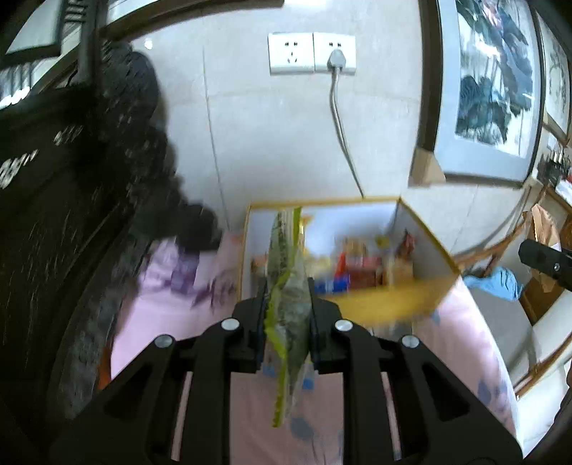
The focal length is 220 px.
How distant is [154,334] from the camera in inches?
12.46

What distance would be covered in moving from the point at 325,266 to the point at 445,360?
0.28m

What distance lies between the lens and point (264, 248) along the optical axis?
477 millimetres

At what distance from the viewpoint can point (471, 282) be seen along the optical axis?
0.65 m

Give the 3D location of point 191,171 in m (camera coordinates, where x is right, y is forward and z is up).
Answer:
(-0.218, 0.462, 0.139)

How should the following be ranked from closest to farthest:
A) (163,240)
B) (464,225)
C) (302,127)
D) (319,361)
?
(319,361) → (302,127) → (163,240) → (464,225)

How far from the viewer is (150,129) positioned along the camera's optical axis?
317 mm

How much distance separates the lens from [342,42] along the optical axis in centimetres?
30.2

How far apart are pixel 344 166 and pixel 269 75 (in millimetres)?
260

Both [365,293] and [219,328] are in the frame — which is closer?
[219,328]

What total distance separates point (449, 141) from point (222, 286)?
62.8 cm

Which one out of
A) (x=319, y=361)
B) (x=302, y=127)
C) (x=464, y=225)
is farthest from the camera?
(x=464, y=225)

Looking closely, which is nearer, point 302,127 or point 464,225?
point 302,127

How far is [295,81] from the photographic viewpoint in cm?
35.9

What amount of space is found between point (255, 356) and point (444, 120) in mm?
576

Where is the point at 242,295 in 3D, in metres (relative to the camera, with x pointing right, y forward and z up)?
(-0.056, 0.275, -0.082)

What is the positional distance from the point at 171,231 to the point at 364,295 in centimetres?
41.9

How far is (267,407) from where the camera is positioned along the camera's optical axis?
0.768 ft

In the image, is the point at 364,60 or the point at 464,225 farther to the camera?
the point at 464,225

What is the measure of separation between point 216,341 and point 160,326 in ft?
1.19

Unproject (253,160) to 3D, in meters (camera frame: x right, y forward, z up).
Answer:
(-0.072, 0.460, 0.156)

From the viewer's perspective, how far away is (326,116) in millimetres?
408

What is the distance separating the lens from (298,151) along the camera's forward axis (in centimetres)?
45.4
